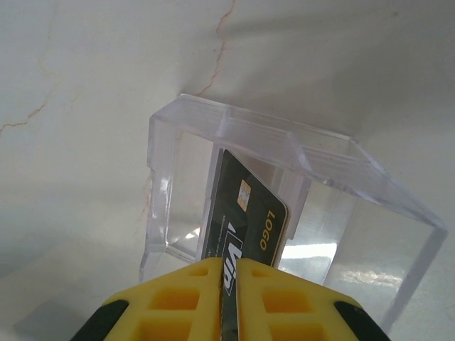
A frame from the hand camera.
[INFO] lateral move to align with the dark credit card at <249, 213>: 7 mm right.
[INFO] the dark credit card at <249, 213> vert. offset from the gripper's centerline, wrist cam: 11 mm up.
[INFO] jaw tips to the dark credit card at <249, 213> forward along the approach axis: 18 mm.
